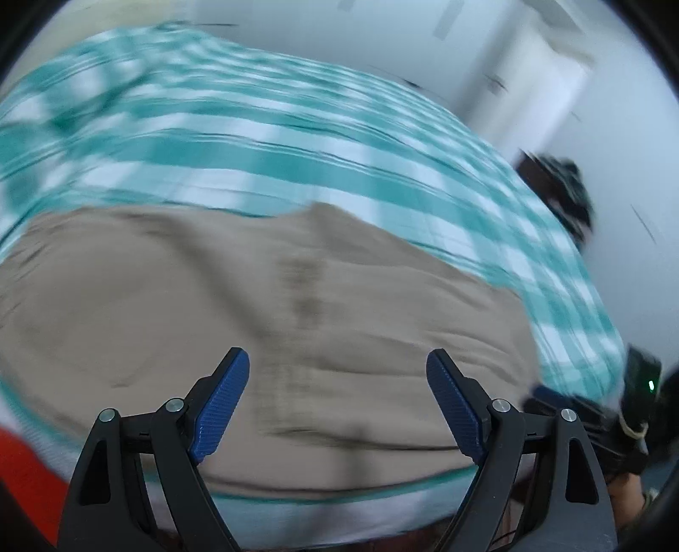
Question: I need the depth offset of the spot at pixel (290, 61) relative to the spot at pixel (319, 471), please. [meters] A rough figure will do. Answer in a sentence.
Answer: Relative to the spot at pixel (319, 471), the spot at pixel (290, 61) is further back by 0.80 m.

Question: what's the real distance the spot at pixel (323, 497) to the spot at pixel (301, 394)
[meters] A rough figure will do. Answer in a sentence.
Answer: Taking depth into account, the spot at pixel (323, 497) and the spot at pixel (301, 394) are 0.07 m apart.

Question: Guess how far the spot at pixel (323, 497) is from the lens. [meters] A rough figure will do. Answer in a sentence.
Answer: The range from the camera to the spot at pixel (323, 497) is 0.12 m.

